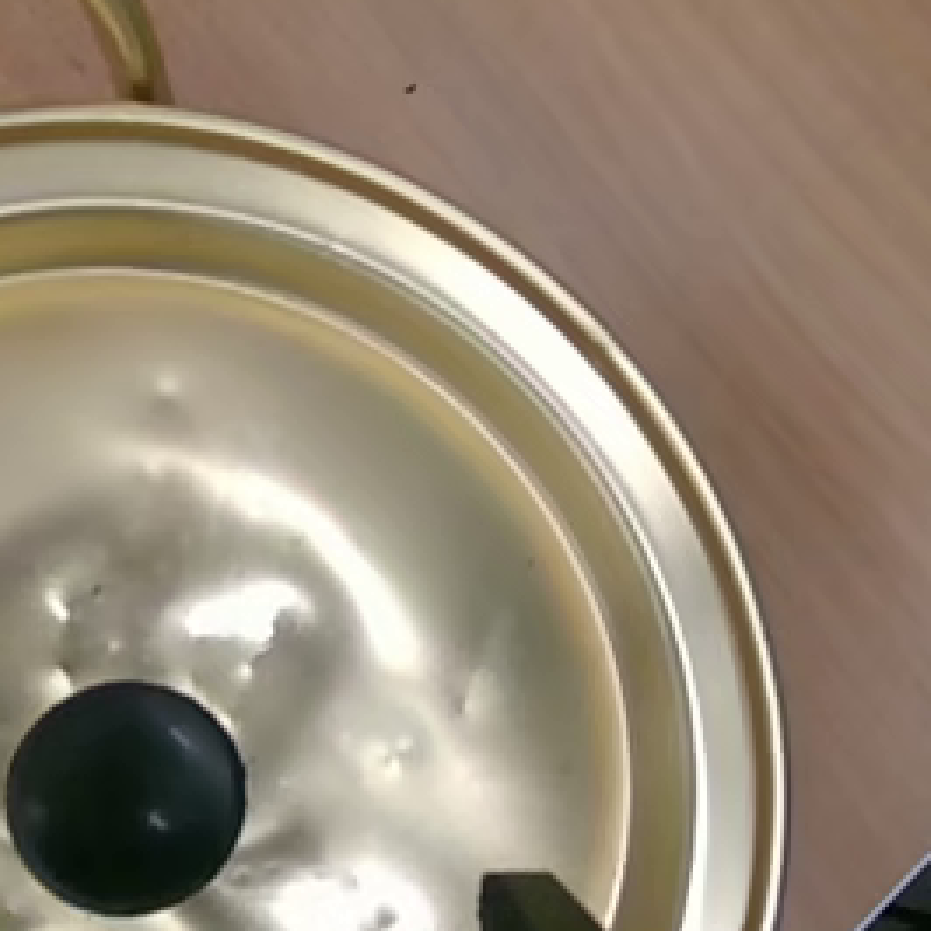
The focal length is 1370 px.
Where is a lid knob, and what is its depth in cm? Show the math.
Pixel: (127, 796)
Edge pixels: (5, 798), (246, 798)
Size in the image = 246 - 5 = 241 px
Physical size: about 2.8 cm
Depth = focal length * physical size / size in the image = 1370 * 2.8 / 241 = 15.9 cm
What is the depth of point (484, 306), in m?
0.179
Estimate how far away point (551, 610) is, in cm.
18.2
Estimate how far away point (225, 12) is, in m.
0.254
